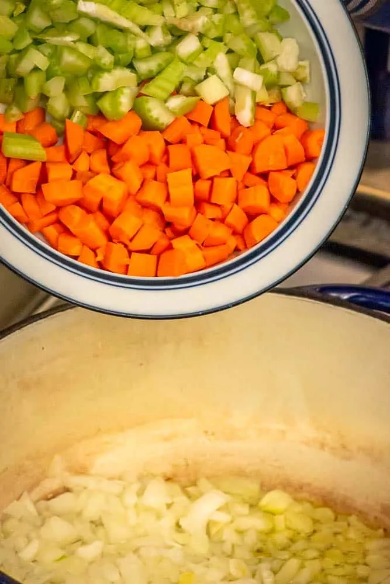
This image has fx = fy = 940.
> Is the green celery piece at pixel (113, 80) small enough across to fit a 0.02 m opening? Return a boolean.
true
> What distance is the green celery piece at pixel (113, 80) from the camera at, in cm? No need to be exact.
46 cm
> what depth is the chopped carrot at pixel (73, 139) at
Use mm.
457 mm
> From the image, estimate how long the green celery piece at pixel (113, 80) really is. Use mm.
22 mm
